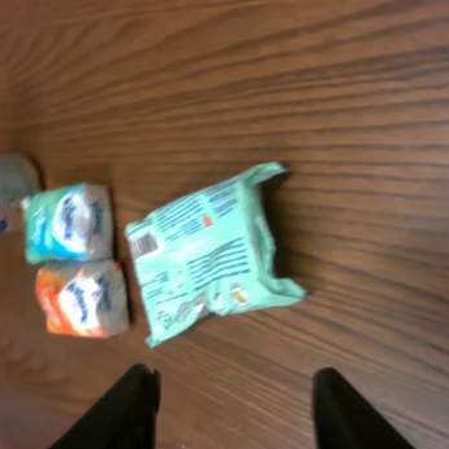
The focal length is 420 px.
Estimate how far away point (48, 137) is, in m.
0.341
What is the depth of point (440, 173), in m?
0.180
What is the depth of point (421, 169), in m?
0.184
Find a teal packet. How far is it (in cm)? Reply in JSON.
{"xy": [201, 241], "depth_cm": 22.4}
